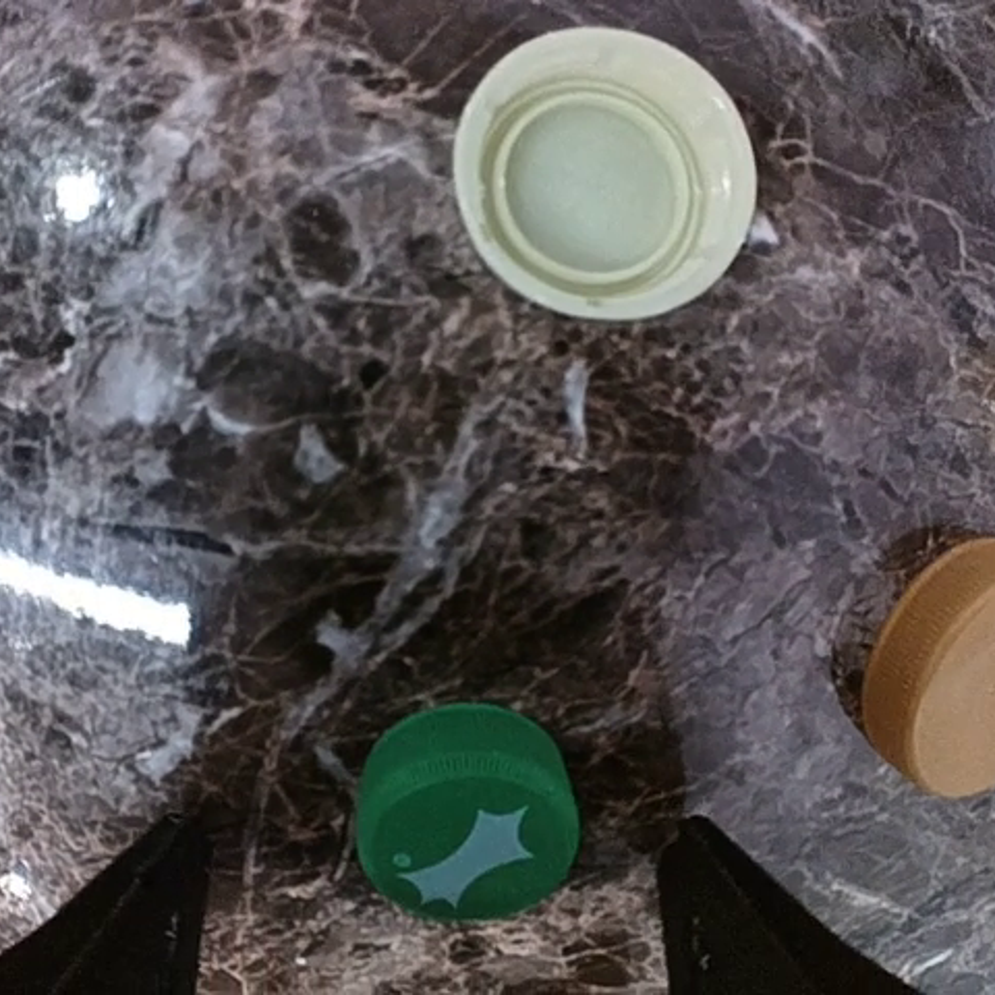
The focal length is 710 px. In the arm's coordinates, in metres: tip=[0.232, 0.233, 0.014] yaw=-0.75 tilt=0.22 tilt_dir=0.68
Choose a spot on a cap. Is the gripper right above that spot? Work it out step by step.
Cap: pixel (465, 797)
Spot straight below the gripper: (437, 860)
Gap right in the picture ≈ 0.004 m
Gap up in the picture ≈ 0.020 m
Picture right, in the arm's axes = (cos(yaw), sin(yaw)) = (cos(-0.75), sin(-0.75)) = (0.732, -0.682)
Picture up, in the arm's axes = (-sin(yaw), cos(yaw)) = (0.682, 0.732)
Move = gap right · picture right + gap up · picture up = 0.004 · (0.732, -0.682) + 0.020 · (0.682, 0.732) = (0.017, 0.012) m
Goal = tip + move = (0.232, 0.233) + (0.017, 0.012) = (0.249, 0.245) m
Length of the move = √(0.017² + 0.012²) = 0.021 m
Lined up (within 0.02 m)? 0.021 ≥ 0.02, so no
